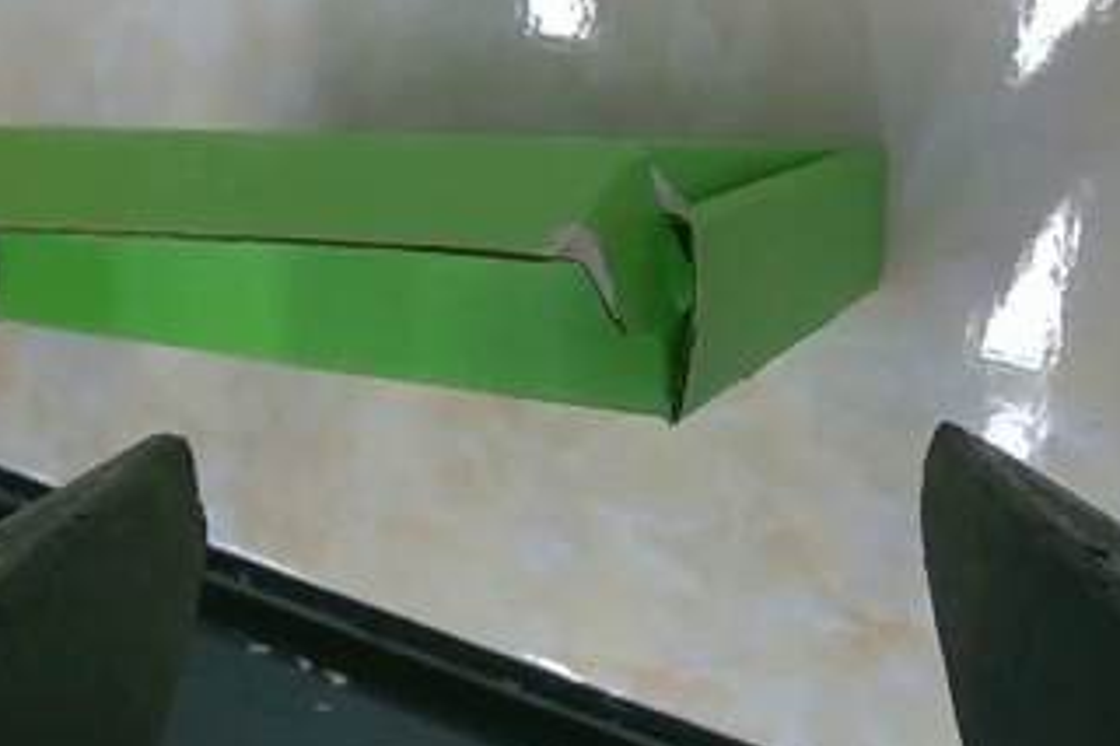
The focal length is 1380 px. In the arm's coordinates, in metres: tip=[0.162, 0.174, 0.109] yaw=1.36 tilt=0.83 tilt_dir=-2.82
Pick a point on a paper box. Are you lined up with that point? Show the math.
Paper box: at (565, 271)
Going straight down, the gripper lands at: (642, 418)
Offset right in the image ≈ -0.008 m
Offset up in the image ≈ 0.019 m
Image right, in the arm's axes = (cos(yaw), sin(yaw)) = (cos(1.36), sin(1.36)) = (0.209, 0.978)
Image up, in the arm's axes = (-sin(yaw), cos(yaw)) = (-0.978, 0.209)
Move = offset right × image right + offset up × image up = -0.008 × (0.209, 0.978) + 0.019 × (-0.978, 0.209) = (-0.020, -0.004) m
Goal = tip + move = (0.162, 0.174) + (-0.020, -0.004) = (0.142, 0.170) m
Distance to move = √((-0.020)² + (-0.004)²) = 0.02040 m
Lined up (within 0.02 m)? 0.02040 ≥ 0.02, so no
